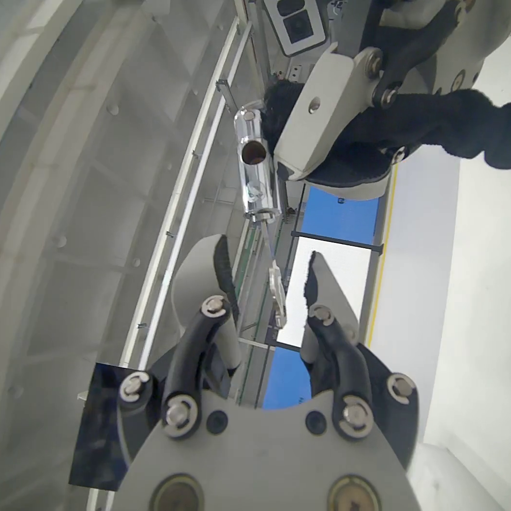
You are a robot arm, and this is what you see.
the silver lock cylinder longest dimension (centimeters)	5.9
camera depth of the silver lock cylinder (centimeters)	10.9
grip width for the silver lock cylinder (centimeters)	1.6
